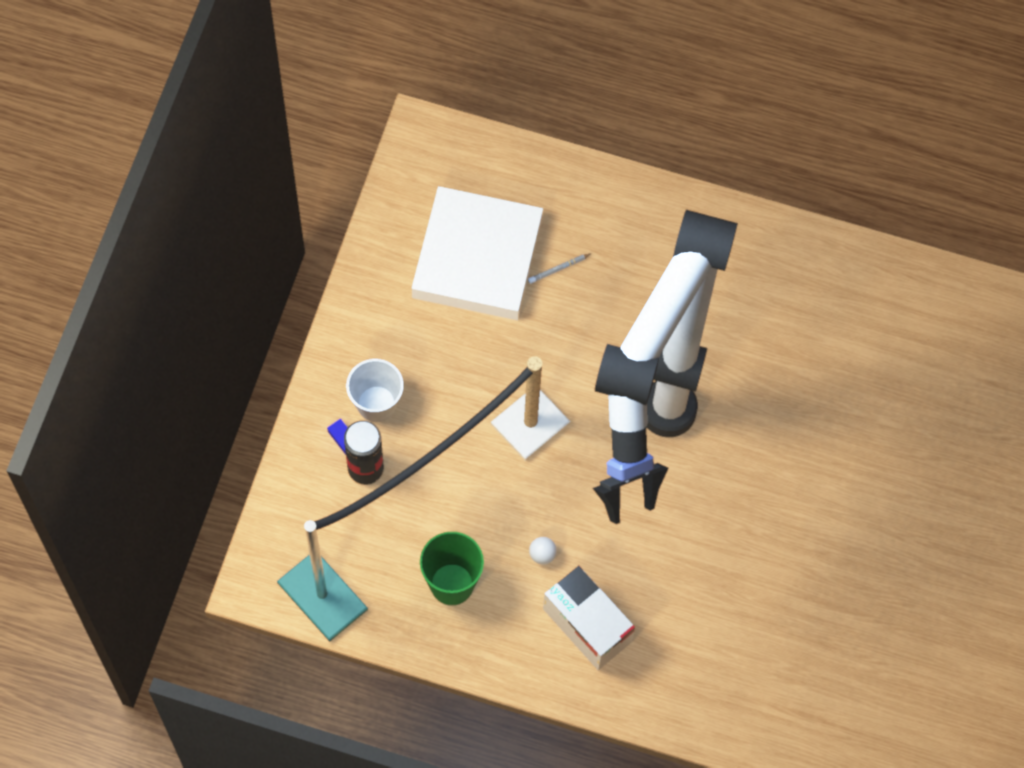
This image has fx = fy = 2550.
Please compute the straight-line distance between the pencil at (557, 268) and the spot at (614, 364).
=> around 0.61 metres
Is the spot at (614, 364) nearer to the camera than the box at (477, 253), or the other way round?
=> the spot at (614, 364)
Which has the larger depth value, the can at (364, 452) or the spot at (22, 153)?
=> the spot at (22, 153)
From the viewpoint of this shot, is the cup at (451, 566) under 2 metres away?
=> no
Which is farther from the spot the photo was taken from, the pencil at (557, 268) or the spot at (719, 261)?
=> the pencil at (557, 268)
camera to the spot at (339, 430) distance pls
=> around 3.73 metres
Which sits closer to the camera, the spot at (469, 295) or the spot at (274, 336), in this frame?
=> the spot at (469, 295)
